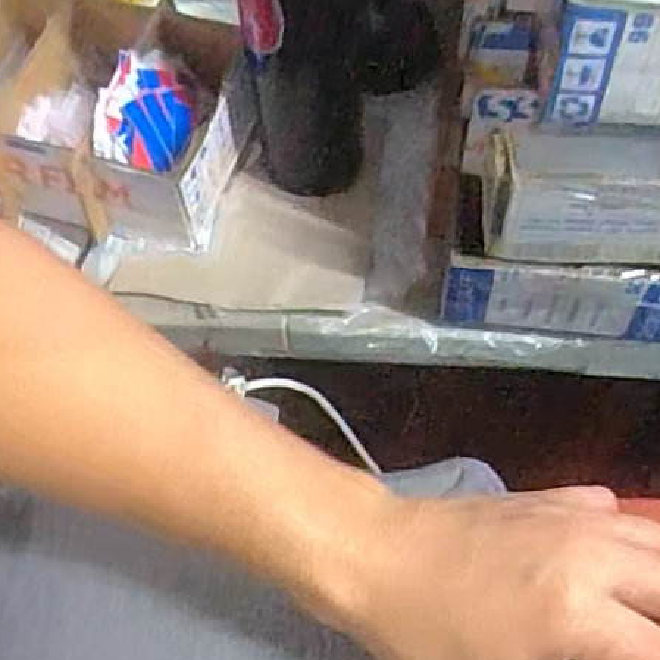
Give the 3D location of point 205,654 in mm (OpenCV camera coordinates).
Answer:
(-51, 131, 329)

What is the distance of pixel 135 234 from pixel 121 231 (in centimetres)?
1.1

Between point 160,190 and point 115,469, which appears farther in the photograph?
point 160,190

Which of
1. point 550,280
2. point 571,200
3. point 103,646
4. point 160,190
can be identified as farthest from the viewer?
point 160,190

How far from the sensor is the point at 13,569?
36.4cm

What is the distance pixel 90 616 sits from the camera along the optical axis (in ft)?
1.127

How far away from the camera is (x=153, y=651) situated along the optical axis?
331 millimetres

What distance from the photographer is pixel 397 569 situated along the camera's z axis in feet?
0.938

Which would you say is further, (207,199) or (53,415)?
(207,199)

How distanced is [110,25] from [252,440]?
0.481 meters

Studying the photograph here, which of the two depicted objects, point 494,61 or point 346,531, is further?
point 494,61

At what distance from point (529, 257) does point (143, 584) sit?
11.45 inches

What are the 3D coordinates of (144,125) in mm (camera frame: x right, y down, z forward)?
(-134, -148, 611)

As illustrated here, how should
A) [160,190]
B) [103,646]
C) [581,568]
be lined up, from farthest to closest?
[160,190]
[103,646]
[581,568]

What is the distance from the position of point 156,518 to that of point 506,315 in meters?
0.318

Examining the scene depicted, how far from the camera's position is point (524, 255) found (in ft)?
1.621

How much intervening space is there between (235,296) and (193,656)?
1.114ft

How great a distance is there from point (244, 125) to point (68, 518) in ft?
1.240

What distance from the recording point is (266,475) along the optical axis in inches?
11.71

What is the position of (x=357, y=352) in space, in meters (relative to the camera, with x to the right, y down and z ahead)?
(0.020, 0.016, 0.591)

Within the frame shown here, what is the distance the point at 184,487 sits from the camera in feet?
0.956

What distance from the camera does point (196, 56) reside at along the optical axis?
0.651 m

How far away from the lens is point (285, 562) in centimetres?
29.2
